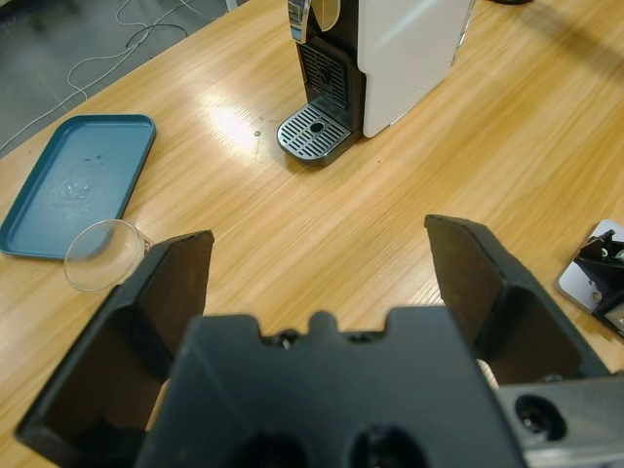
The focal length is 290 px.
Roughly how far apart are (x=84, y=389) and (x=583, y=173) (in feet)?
1.62

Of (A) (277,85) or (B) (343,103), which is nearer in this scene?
(B) (343,103)

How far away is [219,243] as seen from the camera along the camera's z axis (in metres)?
0.36

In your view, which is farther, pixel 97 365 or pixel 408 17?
pixel 408 17

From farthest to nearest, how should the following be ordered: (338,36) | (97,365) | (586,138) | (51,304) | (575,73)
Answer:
(575,73), (586,138), (51,304), (338,36), (97,365)

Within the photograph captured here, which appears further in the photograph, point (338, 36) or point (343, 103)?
point (343, 103)

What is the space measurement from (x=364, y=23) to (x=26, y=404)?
509 mm

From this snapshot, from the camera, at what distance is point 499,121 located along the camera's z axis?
1.292ft

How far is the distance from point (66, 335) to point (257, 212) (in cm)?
25.8

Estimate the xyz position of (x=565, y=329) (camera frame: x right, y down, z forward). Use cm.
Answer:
(5.6, 1.7, 6.5)

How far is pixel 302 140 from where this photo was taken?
378 mm

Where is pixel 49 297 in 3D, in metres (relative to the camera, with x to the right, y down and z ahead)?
(-0.325, 0.054, 0.344)

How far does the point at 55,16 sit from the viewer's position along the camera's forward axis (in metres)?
2.13

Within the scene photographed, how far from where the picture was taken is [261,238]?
1.161ft

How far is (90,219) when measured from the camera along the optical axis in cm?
38.2

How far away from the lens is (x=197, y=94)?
46.3cm

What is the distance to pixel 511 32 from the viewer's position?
466mm

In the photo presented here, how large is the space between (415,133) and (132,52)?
2219 millimetres

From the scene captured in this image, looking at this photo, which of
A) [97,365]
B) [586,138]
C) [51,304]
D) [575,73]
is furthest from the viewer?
[575,73]

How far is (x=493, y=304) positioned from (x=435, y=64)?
0.41m

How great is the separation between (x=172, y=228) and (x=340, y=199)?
218 millimetres

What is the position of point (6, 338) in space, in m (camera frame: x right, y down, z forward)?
(-0.367, 0.101, 0.327)

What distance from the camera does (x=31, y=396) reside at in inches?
11.76
